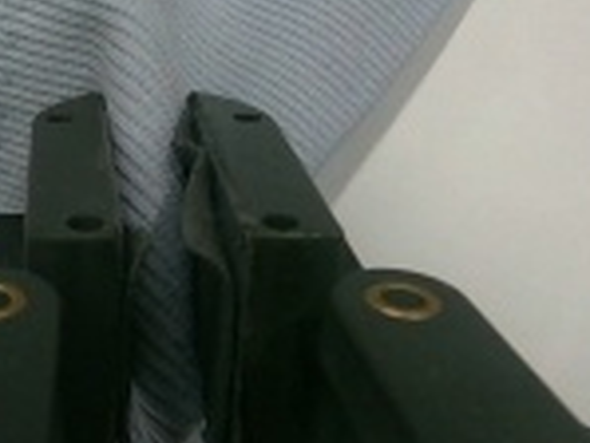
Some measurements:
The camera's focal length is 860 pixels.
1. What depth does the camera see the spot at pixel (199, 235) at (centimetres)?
About 9.2 cm.
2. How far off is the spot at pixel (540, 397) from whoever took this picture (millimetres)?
I'd say 68 mm.
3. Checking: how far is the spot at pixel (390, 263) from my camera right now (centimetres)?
The spot at pixel (390, 263) sits about 12.0 cm away.
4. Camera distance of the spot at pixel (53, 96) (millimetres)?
101 mm or so.
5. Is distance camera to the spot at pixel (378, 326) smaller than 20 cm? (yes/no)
yes
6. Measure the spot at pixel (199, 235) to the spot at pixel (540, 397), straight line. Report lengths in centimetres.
My estimate is 3.8 cm.
